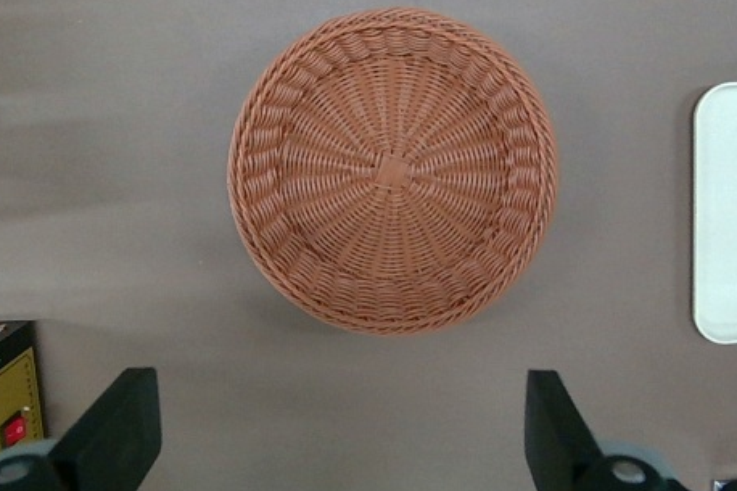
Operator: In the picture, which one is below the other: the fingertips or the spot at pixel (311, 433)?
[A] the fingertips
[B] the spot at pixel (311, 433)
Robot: [B] the spot at pixel (311, 433)
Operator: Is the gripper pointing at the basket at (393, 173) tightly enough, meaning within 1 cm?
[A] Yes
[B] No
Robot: [B] No
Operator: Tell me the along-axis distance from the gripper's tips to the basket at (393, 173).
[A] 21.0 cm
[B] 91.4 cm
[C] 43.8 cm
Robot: [C] 43.8 cm
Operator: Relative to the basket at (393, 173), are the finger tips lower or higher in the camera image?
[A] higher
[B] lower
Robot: [B] lower
